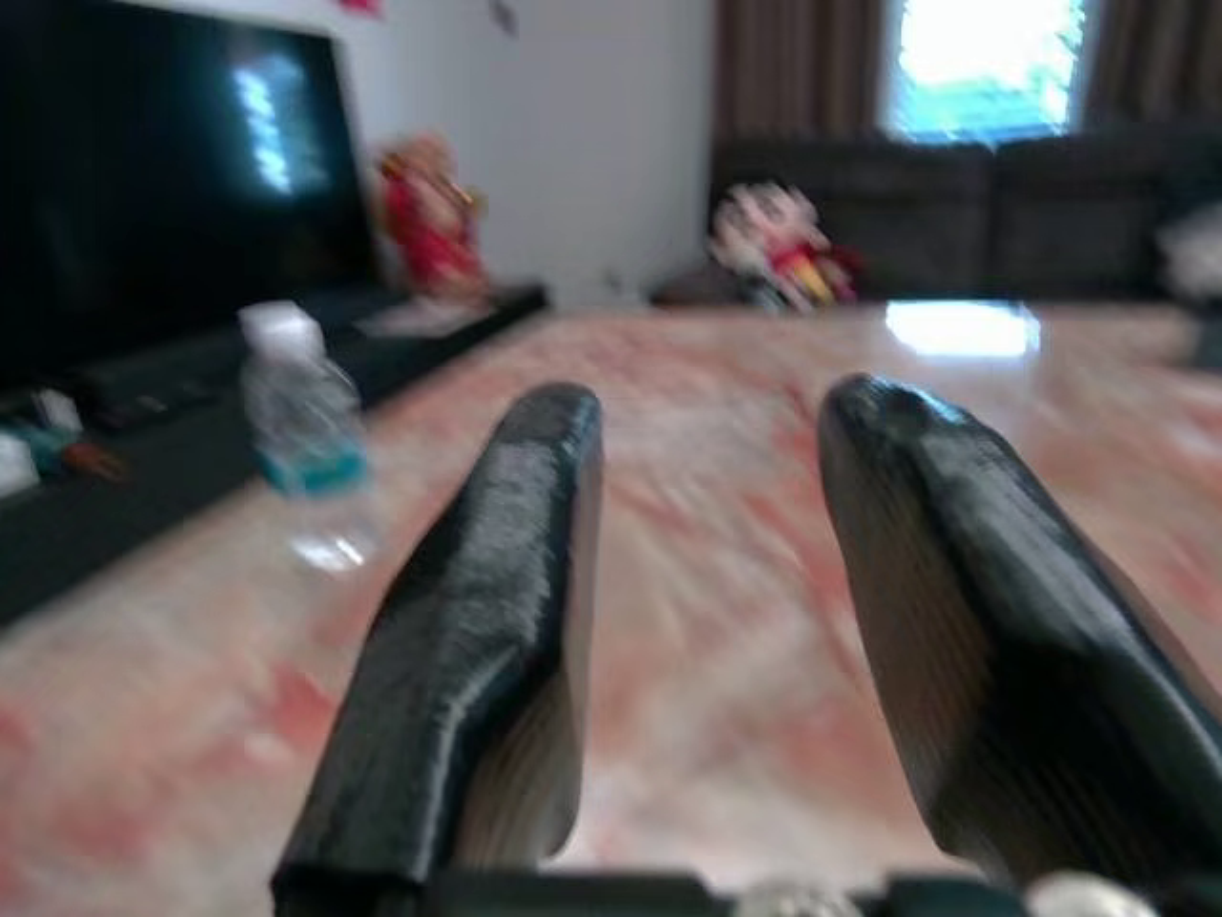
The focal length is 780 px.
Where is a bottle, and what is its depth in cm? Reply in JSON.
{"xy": [302, 405], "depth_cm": 40.5}
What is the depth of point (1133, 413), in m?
0.564
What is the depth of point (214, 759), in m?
0.306
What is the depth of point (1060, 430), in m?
0.543
